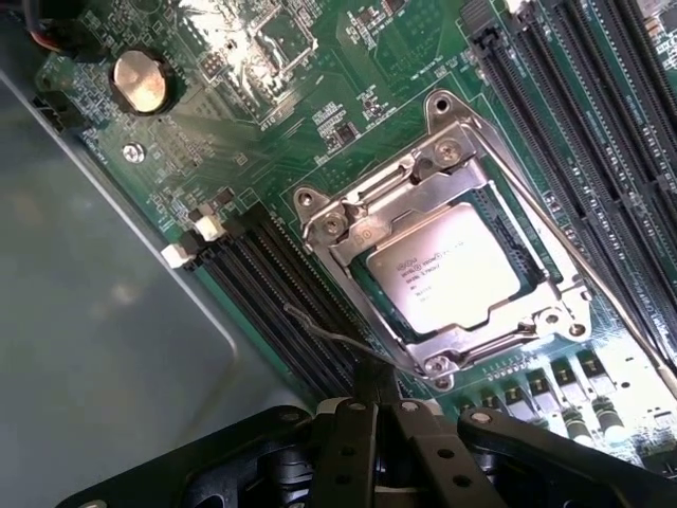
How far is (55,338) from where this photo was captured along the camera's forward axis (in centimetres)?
12.2

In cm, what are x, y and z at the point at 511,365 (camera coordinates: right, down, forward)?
(6.8, 4.2, 16.2)

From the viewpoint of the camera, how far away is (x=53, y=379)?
0.382 feet

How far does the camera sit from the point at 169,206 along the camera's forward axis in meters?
0.17

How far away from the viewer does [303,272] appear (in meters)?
0.16

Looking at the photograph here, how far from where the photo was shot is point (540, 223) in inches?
5.32

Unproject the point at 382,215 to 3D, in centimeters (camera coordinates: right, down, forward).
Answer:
(1.5, -1.5, 14.1)

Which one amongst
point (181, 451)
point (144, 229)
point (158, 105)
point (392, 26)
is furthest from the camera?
point (144, 229)

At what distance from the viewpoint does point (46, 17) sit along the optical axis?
13.6 cm

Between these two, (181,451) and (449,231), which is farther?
(449,231)

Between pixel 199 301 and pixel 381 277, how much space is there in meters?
0.08

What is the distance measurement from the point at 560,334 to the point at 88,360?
0.528ft

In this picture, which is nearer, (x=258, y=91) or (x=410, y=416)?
(x=410, y=416)

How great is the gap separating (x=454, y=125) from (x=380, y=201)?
0.03 m

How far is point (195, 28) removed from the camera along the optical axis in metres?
0.14

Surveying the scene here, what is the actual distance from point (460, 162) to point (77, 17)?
0.455ft

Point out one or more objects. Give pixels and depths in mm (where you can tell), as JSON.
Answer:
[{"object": "green motherboard", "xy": [350, 64], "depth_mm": 130}, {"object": "thin wire lever", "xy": [328, 336]}, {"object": "cpu cover", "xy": [417, 201], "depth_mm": 136}]

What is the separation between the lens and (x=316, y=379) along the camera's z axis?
185 millimetres
